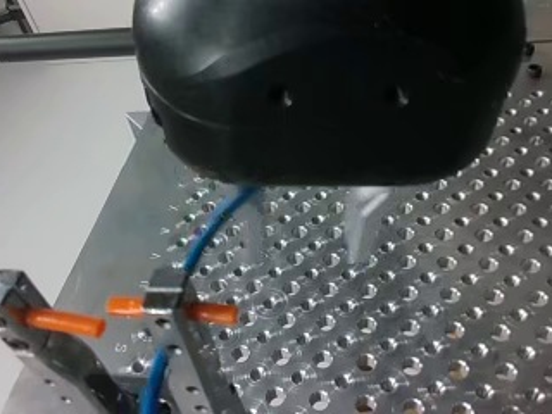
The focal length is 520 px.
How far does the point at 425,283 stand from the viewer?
270mm

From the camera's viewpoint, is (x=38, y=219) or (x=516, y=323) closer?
(x=516, y=323)

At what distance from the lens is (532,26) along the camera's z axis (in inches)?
16.95

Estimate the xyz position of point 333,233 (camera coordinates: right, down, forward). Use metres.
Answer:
(0.034, 0.016, 0.305)

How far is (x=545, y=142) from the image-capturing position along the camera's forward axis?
0.332 metres

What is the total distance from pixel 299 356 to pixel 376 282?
58 millimetres

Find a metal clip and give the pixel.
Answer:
[161,299]

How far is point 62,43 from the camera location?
0.590 m

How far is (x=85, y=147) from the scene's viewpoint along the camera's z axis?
1598mm

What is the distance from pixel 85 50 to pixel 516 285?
0.512 m

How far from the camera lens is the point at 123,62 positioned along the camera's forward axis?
1.914 metres

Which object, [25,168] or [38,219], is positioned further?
[25,168]

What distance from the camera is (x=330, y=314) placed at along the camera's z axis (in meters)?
0.264

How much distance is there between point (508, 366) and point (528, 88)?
0.717 ft

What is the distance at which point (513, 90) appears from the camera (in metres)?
0.373

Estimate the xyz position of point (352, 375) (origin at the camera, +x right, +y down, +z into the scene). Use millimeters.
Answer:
(35, 77, 240)

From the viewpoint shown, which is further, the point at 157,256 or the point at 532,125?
the point at 532,125

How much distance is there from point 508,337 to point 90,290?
8.66 inches
